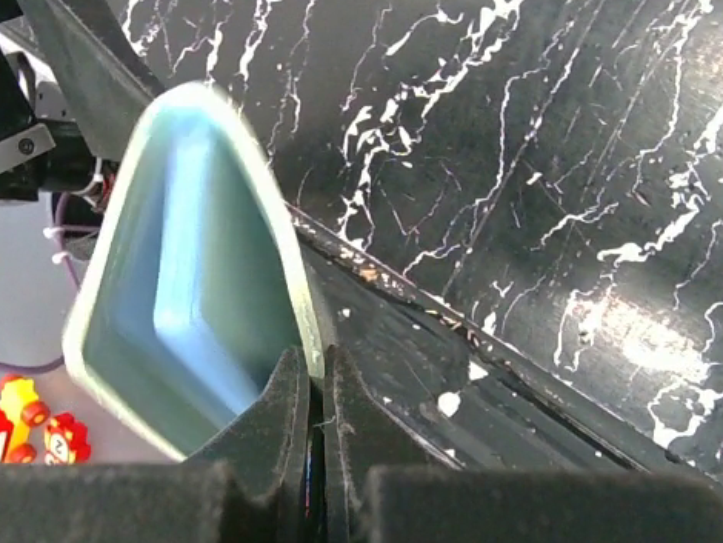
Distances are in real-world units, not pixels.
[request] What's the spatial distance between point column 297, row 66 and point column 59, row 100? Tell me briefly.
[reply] 266 millimeters or so.
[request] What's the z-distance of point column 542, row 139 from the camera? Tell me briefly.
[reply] 332 millimeters or so.
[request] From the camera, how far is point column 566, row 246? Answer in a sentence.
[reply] Point column 566, row 246 sits about 331 millimeters away.
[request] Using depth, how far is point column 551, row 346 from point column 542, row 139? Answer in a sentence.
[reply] It comes to 114 millimeters.
